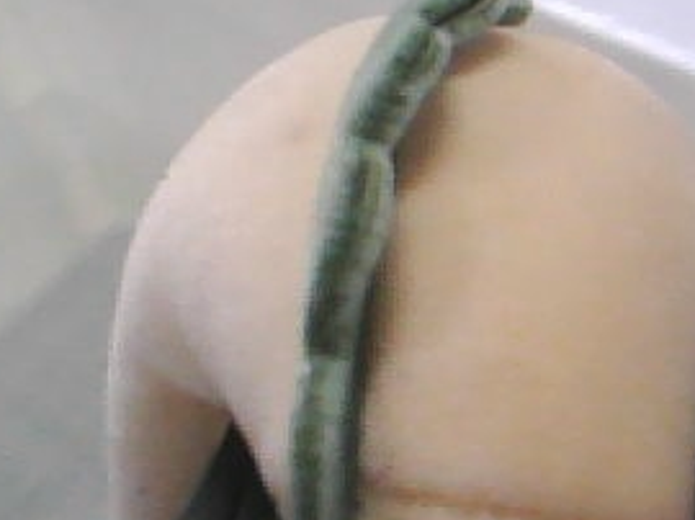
| straight-line distance the point at <482, 63> to the single green leaf strip at <351, 227> (m) | 0.022 |
| point-to-point distance the point at <608, 328>–the point at <305, 6> (m) | 0.209 |
| the point at <70, 395> depth estimate (m) | 0.448 |
| camera-to-single green leaf strip at <351, 227> distance (m) | 0.087 |
| the point at <305, 6> vs the point at <287, 423> closest | point at <287, 423> |
